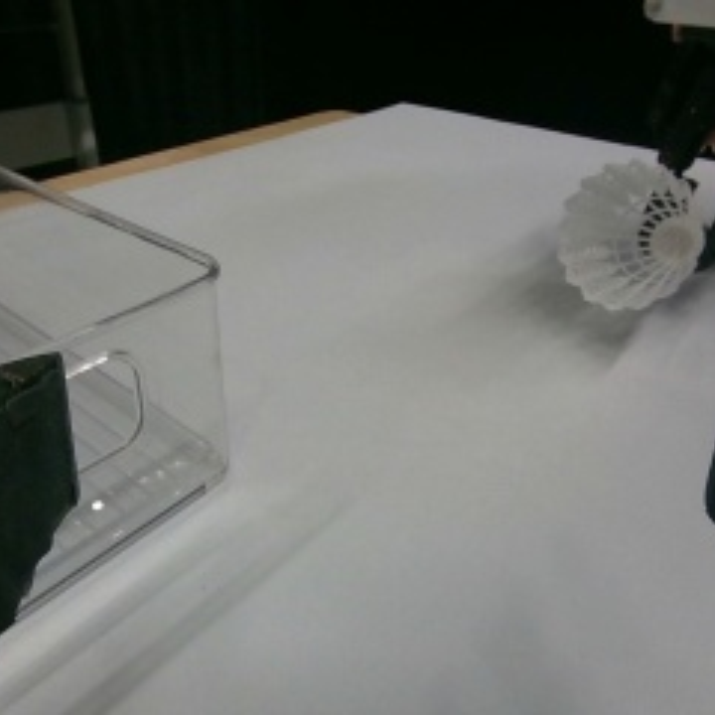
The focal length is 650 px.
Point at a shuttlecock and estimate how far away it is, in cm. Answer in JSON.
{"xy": [633, 236], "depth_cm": 31.1}
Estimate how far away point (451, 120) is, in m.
0.667
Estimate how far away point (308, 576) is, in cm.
19.0
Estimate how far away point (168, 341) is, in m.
0.173
